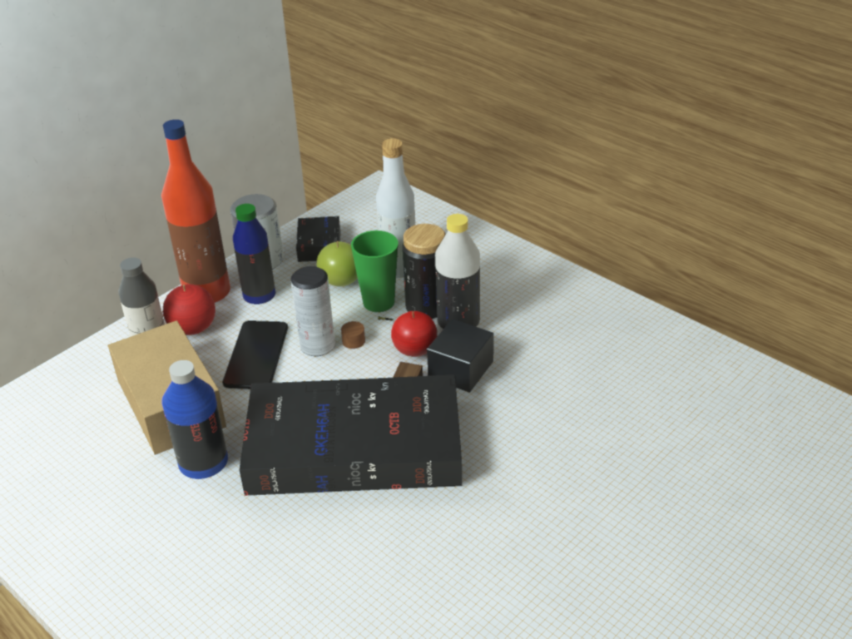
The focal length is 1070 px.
Q: What's the camera depth reading for the point at (385, 226)? Reply in plain English.
A: Seen from the camera, the point at (385, 226) lies at a depth of 1.67 meters.
Q: What's the camera depth reading for the cup at (376, 268)? Reply in plain English.
A: Seen from the camera, the cup at (376, 268) lies at a depth of 1.60 meters.
Q: What's the camera depth reading for the box at (351, 435)? Reply in plain English.
A: Seen from the camera, the box at (351, 435) lies at a depth of 1.39 meters.
